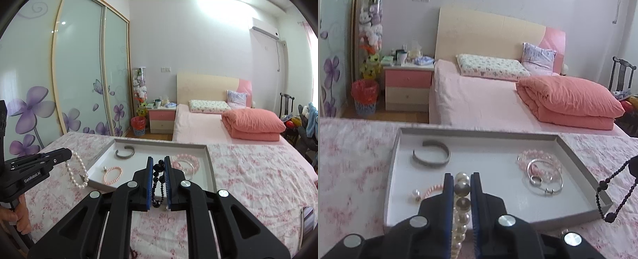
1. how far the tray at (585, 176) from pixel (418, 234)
0.358m.
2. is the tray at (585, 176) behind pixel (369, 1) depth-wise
No.
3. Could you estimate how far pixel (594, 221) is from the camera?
0.288m.
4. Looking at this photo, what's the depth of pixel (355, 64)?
1.926m.
